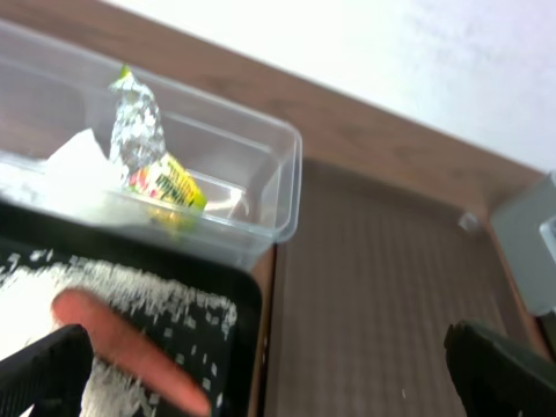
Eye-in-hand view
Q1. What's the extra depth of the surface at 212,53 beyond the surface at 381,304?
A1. Close to 168 mm.

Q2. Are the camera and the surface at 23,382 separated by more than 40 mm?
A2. Yes.

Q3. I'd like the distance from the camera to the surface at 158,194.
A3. 339 mm.

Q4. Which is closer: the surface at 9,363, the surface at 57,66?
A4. Going with the surface at 9,363.

